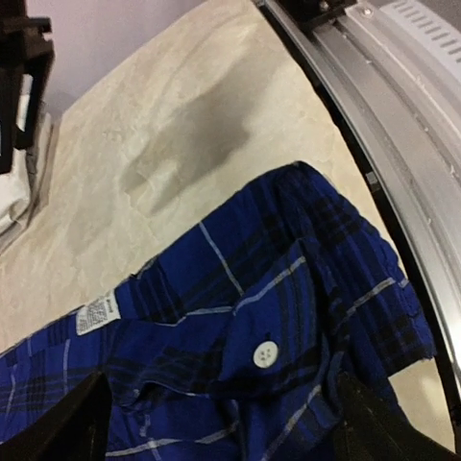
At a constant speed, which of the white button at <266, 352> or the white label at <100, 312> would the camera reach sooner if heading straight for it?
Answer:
the white button
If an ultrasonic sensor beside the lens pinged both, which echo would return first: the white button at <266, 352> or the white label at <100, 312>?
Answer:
the white button
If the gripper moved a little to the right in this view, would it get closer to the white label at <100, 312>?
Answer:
no
